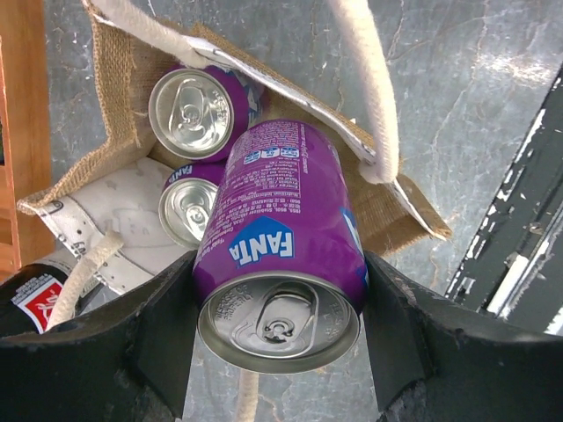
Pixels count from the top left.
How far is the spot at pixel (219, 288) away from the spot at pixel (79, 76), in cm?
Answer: around 32.0 cm
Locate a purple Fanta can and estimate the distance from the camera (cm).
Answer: (281, 211), 11.0 cm
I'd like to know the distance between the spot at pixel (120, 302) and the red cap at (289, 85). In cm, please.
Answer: not in view
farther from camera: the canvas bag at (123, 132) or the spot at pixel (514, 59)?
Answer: the spot at pixel (514, 59)
